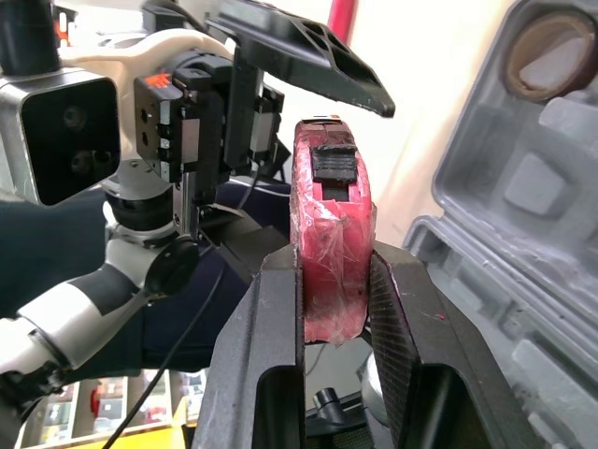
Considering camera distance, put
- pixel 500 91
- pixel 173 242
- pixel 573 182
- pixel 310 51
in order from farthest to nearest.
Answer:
pixel 173 242, pixel 500 91, pixel 573 182, pixel 310 51

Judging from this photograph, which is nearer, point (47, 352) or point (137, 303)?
point (47, 352)

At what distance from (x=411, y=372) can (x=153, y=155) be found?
0.429ft

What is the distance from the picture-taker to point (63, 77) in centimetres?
11.9

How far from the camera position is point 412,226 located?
246 millimetres

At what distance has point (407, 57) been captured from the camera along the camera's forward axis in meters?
0.28

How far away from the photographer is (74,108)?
0.391ft

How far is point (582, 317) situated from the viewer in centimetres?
16.0

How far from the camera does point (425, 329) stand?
0.206 ft

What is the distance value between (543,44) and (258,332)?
208 mm

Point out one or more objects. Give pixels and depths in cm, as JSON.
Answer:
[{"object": "tape roll", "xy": [547, 43], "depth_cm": 18.0}]

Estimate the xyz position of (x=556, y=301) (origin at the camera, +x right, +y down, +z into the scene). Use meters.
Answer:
(0.120, 0.036, 0.168)

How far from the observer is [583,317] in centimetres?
16.0

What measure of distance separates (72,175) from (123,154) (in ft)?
0.13

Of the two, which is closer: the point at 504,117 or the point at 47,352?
the point at 504,117

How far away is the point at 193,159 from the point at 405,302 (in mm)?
113

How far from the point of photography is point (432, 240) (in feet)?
0.80

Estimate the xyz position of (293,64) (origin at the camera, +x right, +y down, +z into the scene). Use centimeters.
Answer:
(-0.2, -4.9, 10.9)
